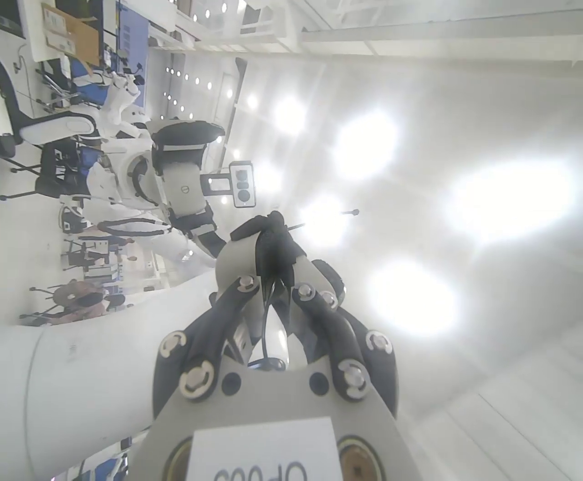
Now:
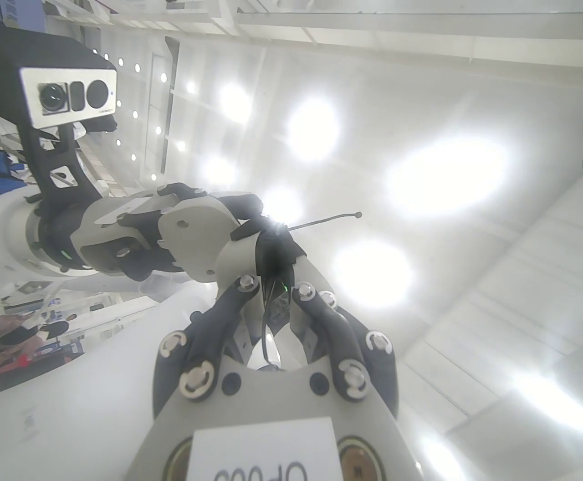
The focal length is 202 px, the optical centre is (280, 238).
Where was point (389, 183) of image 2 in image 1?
[447, 202]
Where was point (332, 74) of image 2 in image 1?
[392, 86]
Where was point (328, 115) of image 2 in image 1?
[382, 127]
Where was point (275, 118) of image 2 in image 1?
[327, 129]
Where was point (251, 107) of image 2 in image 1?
[304, 119]
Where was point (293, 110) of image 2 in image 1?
[345, 122]
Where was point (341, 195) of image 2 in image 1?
[389, 211]
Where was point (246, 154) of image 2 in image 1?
[294, 163]
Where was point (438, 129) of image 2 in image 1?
[519, 145]
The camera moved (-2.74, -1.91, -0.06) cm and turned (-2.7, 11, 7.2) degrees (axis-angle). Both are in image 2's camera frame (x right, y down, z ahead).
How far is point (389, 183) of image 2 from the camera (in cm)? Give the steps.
In image 1: (447, 202)
Lens distortion: small
Corrected for the turn = (447, 202) rotated by (2.7, -11, -7.2) degrees = (386, 181)
Shift in x = 386 - 389 = -3 px, too small to triangulate
Depth by eye ≈ 207.9 cm
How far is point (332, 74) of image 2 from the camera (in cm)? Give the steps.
In image 1: (392, 86)
Lens distortion: small
Corrected for the turn = (392, 86) rotated by (2.7, -11, -7.2) degrees = (330, 73)
Shift in x = 330 - 332 = -2 px, too small to triangulate
Depth by eye ≈ 231.1 cm
